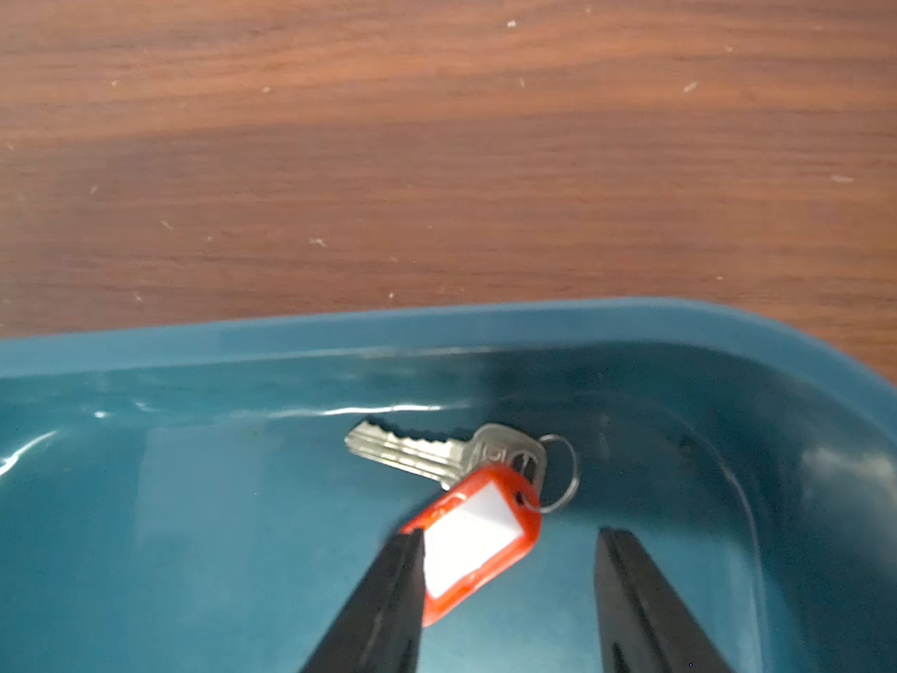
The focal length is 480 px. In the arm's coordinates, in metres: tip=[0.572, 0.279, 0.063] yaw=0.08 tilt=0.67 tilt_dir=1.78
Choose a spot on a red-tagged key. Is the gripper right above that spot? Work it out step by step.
Red-tagged key: pixel (479, 525)
Where the gripper would land: (499, 529)
Gap right in the picture ≈ -0.005 m
Gap up in the picture ≈ 0.001 m
Picture right, in the arm's axes = (cos(yaw), sin(yaw)) = (cos(0.08), sin(0.08)) = (0.997, 0.080)
Picture up, in the arm's axes = (-sin(yaw), cos(yaw)) = (-0.080, 0.997)
Move = gap right · picture right + gap up · picture up = -0.005 · (0.997, 0.080) + 0.001 · (-0.080, 0.997) = (-0.005, 0.001) m
Goal = tip + move = (0.572, 0.279) + (-0.005, 0.001) = (0.567, 0.280) m
Length of the move = √((-0.005)² + 0.001²) = 0.005 m
Lined up (within 0.02 m)? 0.005 < 0.02, so yes
